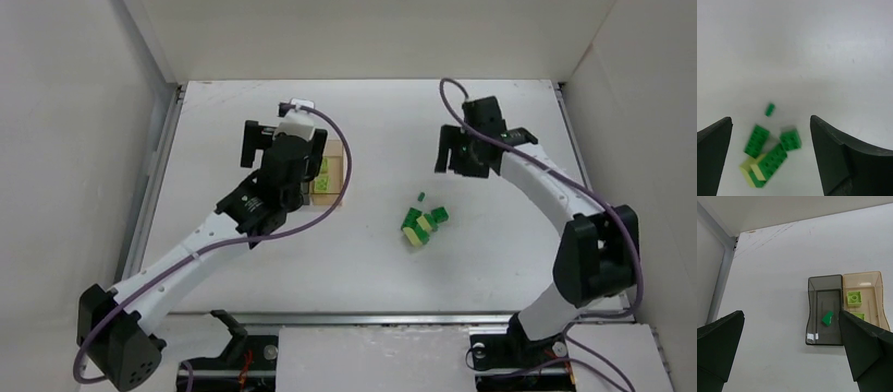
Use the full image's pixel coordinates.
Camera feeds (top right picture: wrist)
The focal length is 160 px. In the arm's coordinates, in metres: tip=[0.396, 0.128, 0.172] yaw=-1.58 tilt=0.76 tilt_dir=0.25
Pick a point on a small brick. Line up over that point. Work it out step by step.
Small brick: pixel (770, 110)
Going straight down, the gripper lands at: (793, 97)
Error right in the image ≈ -0.042 m
Error up in the image ≈ -0.023 m
Image right, in the arm's axes = (cos(yaw), sin(yaw)) = (cos(-1.58), sin(-1.58)) = (-0.009, -1.000)
Image up, in the arm's axes = (-sin(yaw), cos(yaw)) = (1.000, -0.009)
Move = error right × image right + error up × image up = -0.042 × (-0.009, -1.000) + (-0.023) × (1.000, -0.009) = (-0.023, 0.042) m
Target = tip + move = (0.396, 0.128) + (-0.023, 0.042) = (0.373, 0.170) m
Length of the move = √((-0.023)² + 0.042²) = 0.048 m
Lined up to begin with (within 0.02 m)? 0.048 ≥ 0.02, so no
